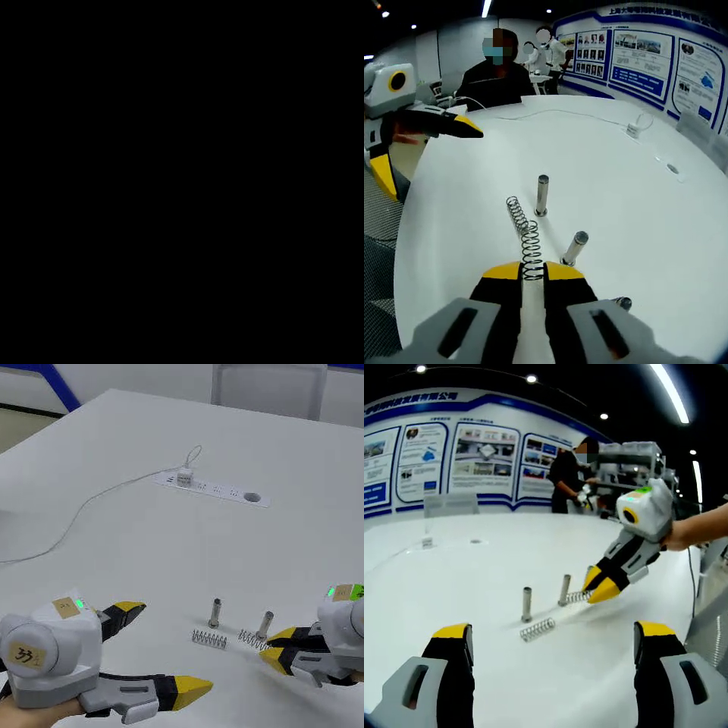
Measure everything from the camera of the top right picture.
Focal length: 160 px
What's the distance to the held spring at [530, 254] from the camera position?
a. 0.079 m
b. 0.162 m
b. 0.162 m
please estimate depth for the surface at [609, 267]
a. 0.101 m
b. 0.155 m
b. 0.155 m
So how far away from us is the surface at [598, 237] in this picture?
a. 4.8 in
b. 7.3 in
b. 7.3 in
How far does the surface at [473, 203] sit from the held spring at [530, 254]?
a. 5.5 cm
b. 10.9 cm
b. 10.9 cm
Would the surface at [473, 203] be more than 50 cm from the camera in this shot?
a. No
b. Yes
a. No
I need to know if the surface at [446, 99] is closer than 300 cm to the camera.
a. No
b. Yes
b. Yes
